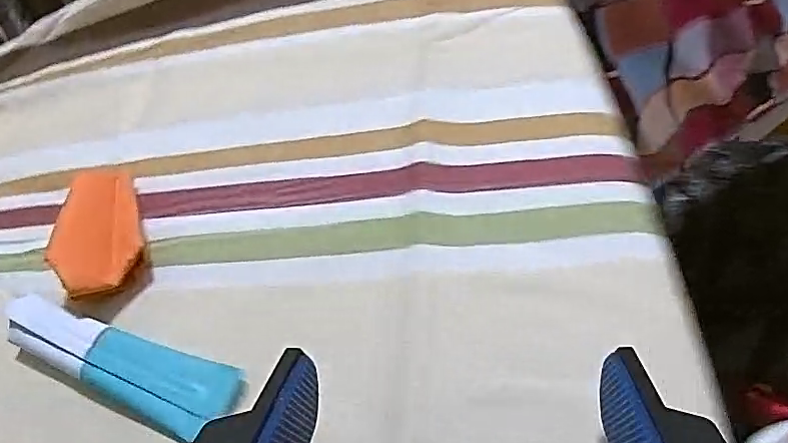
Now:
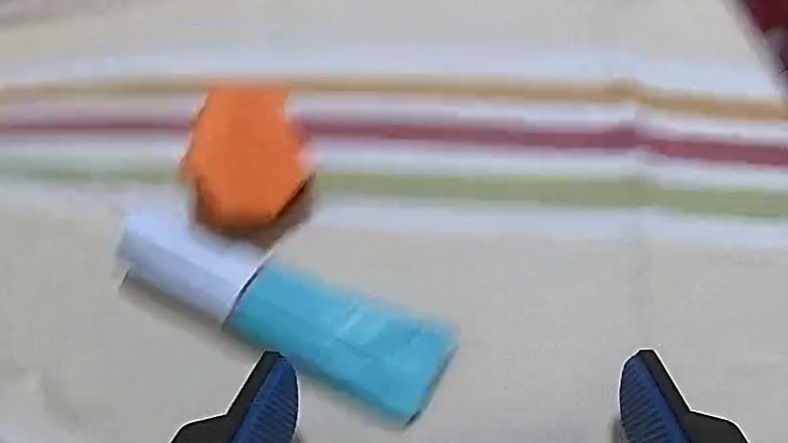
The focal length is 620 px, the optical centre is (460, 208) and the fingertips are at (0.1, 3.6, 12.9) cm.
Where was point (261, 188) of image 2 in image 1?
[104, 261]
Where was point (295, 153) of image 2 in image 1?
[134, 227]
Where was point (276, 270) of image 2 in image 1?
[114, 331]
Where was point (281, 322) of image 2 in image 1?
[117, 375]
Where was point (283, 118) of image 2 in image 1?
[127, 196]
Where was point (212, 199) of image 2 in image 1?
[66, 275]
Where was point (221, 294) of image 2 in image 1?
[77, 355]
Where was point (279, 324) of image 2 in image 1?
[116, 377]
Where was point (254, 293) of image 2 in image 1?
[97, 352]
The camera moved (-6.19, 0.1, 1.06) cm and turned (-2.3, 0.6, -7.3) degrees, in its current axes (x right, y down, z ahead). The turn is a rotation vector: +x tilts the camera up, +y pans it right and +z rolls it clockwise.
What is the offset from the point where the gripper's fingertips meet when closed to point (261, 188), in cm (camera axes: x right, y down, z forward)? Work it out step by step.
In image 1: (104, 261)
Lens distortion: too large to triangulate
Depth by eye ≈ 15.4 cm
Right of the camera ≈ -5.1 cm
Down from the camera ≈ -0.5 cm
Offset = (right, down, depth) - fingertips = (-5.1, -0.5, 15.4) - (0.1, 3.6, 12.9) = (-5.2, -4.1, 2.5) cm
Between the fingers? no
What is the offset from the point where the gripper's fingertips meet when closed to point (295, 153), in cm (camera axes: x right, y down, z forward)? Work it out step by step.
In image 1: (134, 227)
Lens distortion: too large to triangulate
Depth by eye ≈ 16.8 cm
Right of the camera = (x - centre x) × depth / focal length = (295 - 460) × 16.8 / 620 = -4.5 cm
Down from the camera = (y - centre y) × depth / focal length = (153 - 208) × 16.8 / 620 = -1.5 cm
Offset = (right, down, depth) - fingertips = (-4.5, -1.5, 16.8) - (0.1, 3.6, 12.9) = (-4.6, -5.1, 3.9) cm
Between the fingers? no
